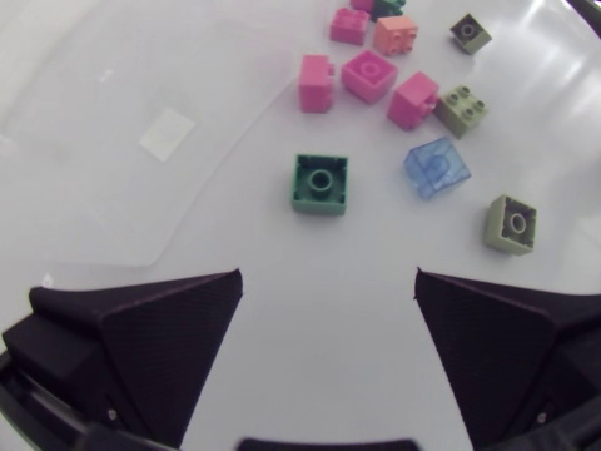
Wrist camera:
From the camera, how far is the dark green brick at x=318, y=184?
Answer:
I'd estimate 6.8 inches.
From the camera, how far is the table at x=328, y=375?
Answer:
I'd estimate 6.0 inches.
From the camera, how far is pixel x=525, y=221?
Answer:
I'd estimate 5.7 inches.
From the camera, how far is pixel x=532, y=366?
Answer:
I'd estimate 1.5 inches.
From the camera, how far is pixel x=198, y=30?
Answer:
I'd estimate 9.4 inches.
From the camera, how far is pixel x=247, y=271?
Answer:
I'd estimate 6.8 inches.
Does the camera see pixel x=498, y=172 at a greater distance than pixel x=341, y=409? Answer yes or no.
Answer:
Yes
